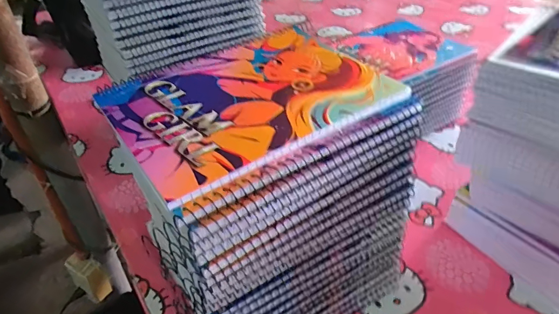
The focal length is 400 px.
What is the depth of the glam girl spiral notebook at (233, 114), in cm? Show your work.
Opposite edges: (159, 194), (403, 83)
True size ≈ 20.3 cm
Size in pixels = √((403 - 159)² + (194 - 83)²) = 268 px
Depth = focal length × true size / size in pixels = 400 × 20.3 / 268 = 30.3 cm
